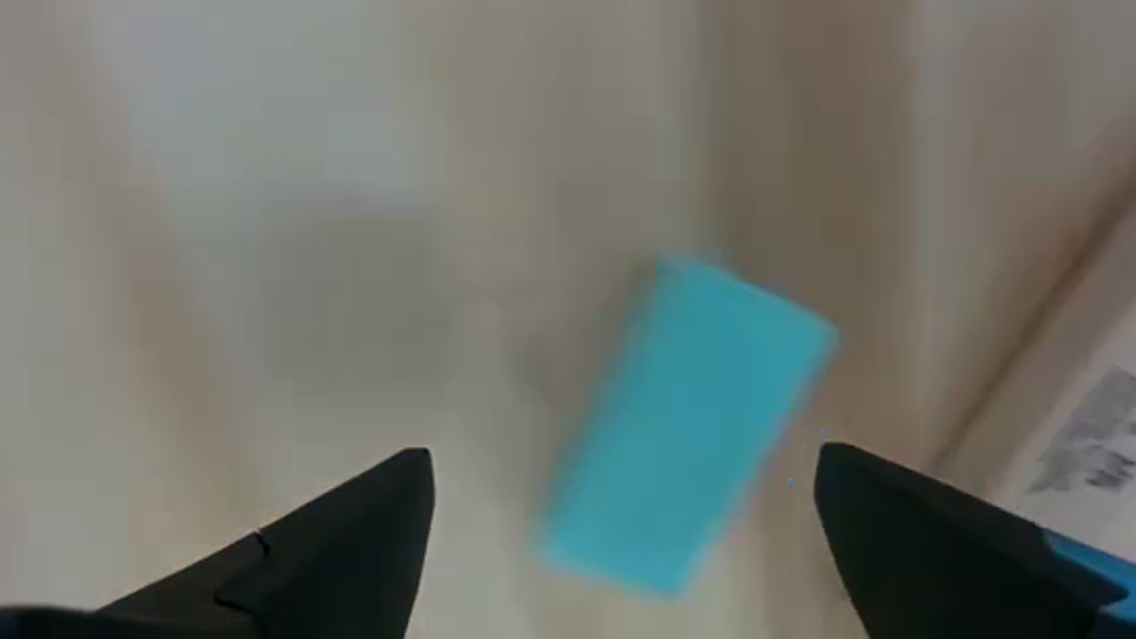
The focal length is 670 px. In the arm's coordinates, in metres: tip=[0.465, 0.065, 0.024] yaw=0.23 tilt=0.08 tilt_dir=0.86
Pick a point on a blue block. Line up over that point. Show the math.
Blue block: at (681, 429)
Where the gripper would land: (613, 440)
Gap right in the image ≈ 0.013 m
Gap up in the image ≈ 0.001 m
Image right, in the arm's axes = (cos(yaw), sin(yaw)) = (cos(0.23), sin(0.23)) = (0.974, 0.228)
Image up, in the arm's axes = (-sin(yaw), cos(yaw)) = (-0.228, 0.974)
Move = gap right × image right + gap up × image up = 0.013 × (0.974, 0.228) + 0.001 × (-0.228, 0.974) = (0.012, 0.004) m
Target = tip + move = (0.465, 0.065) + (0.012, 0.004) = (0.477, 0.069) m
Distance to move = √(0.012² + 0.004²) = 0.013 m
Already lined up (within 0.02 m)? 0.013 < 0.02, so yes
